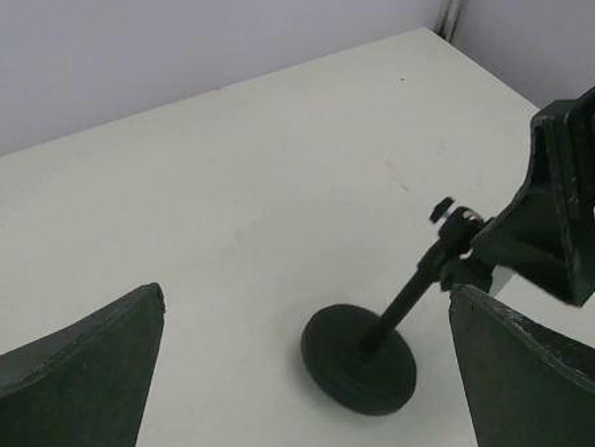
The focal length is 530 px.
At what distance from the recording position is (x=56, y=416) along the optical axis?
89 mm

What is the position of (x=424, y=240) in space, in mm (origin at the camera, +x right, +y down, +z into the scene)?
(145, 19, 594)

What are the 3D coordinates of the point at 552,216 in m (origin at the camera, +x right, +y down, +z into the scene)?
(0.124, -0.004, 0.251)

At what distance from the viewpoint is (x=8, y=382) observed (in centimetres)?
8.1

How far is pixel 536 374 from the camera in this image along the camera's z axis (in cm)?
8.9

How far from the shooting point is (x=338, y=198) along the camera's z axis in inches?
24.71

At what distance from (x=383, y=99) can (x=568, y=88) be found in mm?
293

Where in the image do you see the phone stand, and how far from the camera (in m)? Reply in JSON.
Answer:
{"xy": [396, 315], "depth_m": 0.442}

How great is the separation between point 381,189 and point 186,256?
0.813 feet

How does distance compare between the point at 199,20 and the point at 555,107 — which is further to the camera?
the point at 199,20

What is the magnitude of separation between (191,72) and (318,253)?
326 mm

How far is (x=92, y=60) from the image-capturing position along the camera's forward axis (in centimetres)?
63.1

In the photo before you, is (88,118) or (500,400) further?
(88,118)

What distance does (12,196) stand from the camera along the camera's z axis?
1.970ft

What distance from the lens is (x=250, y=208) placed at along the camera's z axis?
61.0cm

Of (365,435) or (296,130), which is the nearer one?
(365,435)

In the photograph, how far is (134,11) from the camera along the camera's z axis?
2.026ft

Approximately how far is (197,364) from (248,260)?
127 millimetres
